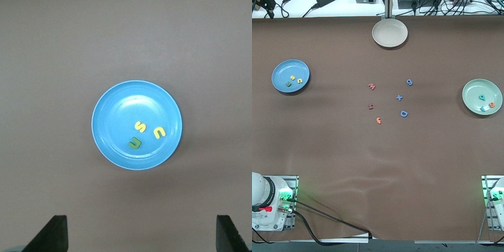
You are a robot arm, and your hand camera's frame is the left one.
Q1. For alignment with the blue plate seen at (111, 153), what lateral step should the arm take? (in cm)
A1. 9.7 cm to the left

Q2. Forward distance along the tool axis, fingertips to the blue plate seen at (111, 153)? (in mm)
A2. 403 mm

